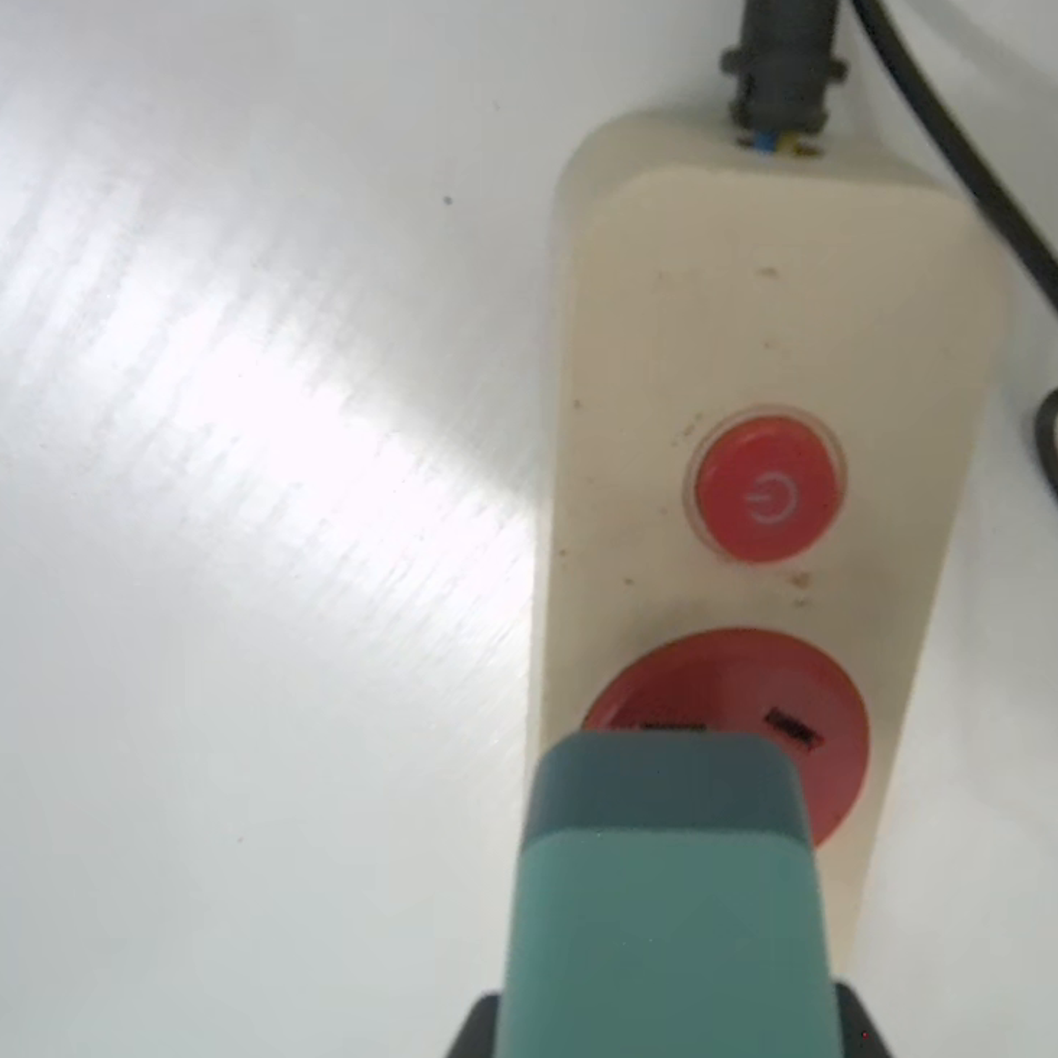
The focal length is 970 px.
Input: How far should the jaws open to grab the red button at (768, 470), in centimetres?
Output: 1.5 centimetres.
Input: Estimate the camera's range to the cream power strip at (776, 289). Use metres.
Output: 0.087 metres.
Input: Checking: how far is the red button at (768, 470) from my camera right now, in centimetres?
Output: 9.4 centimetres.
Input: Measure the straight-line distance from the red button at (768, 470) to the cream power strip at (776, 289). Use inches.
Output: 0.7 inches.
